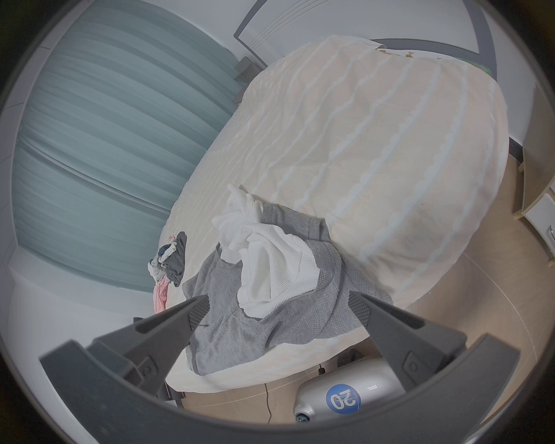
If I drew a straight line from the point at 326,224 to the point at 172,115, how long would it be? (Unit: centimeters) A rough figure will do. 164 cm.
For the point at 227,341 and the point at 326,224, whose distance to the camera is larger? The point at 227,341.
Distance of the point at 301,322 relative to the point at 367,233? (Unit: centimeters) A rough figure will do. 16 cm.
